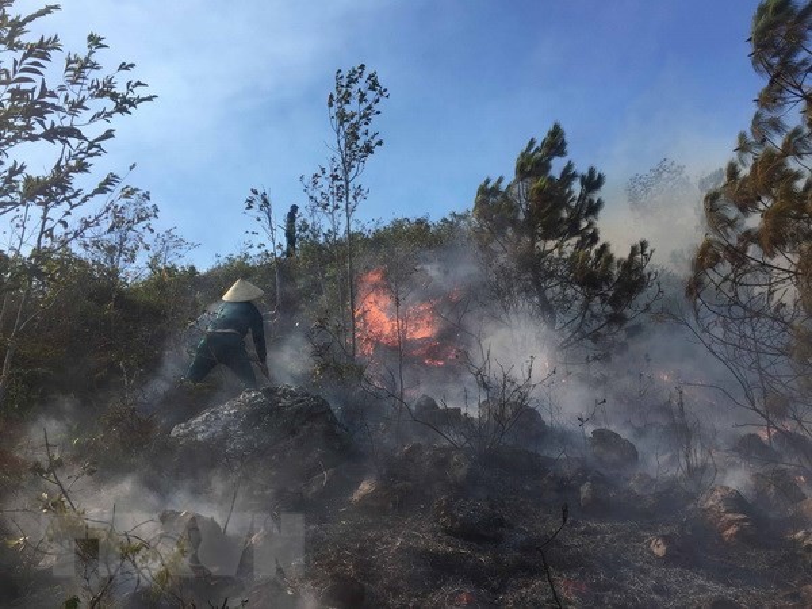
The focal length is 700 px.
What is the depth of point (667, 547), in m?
5.41
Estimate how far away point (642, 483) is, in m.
7.18
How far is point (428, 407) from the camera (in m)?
8.39
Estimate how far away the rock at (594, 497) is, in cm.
641.8
